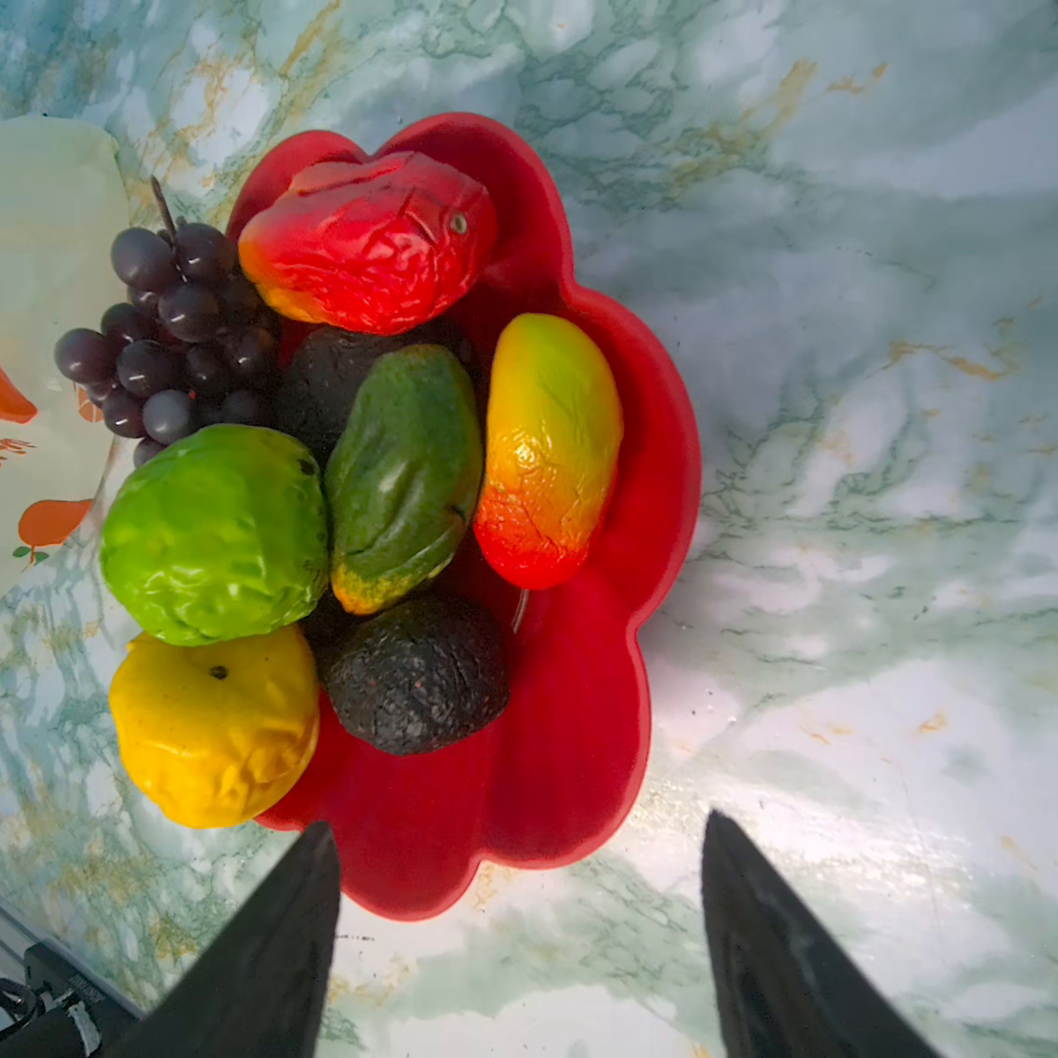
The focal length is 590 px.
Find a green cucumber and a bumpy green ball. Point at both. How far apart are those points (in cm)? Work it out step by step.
Green cucumber: pixel (406, 473), depth ≈ 15.2 cm
Bumpy green ball: pixel (214, 536), depth ≈ 16.5 cm
Offset across the image ≈ 5.9 cm
Depth offset = 16.5 - 15.2 = 1.3 cm
Straight-line distance = √(offset across the image² + depth offset²) = √(5.9² + 1.3²) = 6.0 cm
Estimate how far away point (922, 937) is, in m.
0.166
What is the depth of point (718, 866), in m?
0.085
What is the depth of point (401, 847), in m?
0.212
